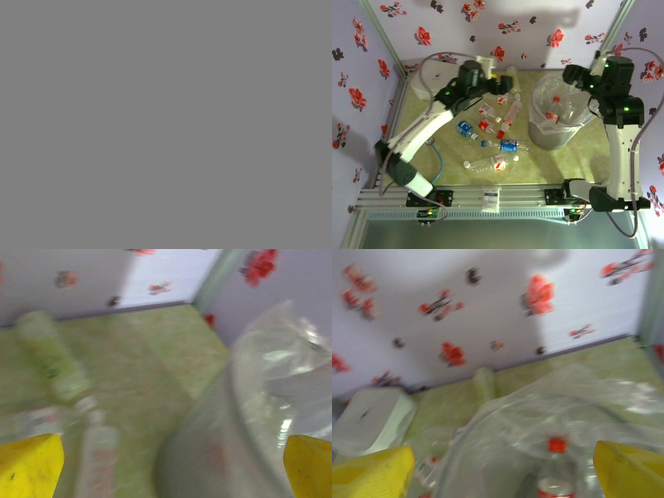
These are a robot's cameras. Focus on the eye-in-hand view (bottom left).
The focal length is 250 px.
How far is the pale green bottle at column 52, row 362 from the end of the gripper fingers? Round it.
0.40m
